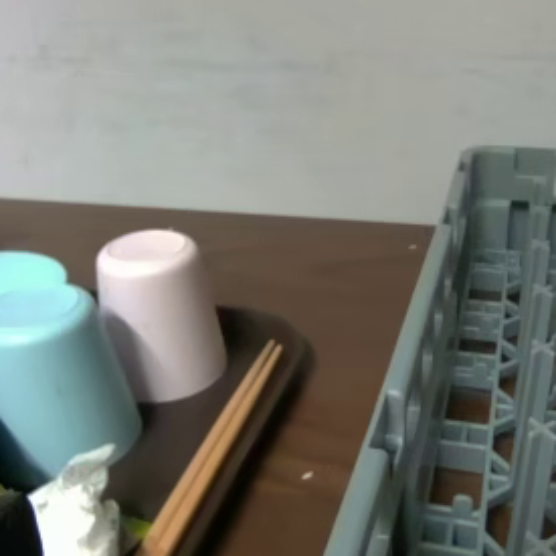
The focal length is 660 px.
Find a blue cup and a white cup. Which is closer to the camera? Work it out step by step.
Blue cup: pixel (49, 373), depth ≈ 30.7 cm
White cup: pixel (152, 284), depth ≈ 35.7 cm
Comparison: 30.7 < 35.7
Closer to the camera: blue cup
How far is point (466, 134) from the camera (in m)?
0.576
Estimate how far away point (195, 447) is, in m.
0.349
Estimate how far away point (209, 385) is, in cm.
39.6
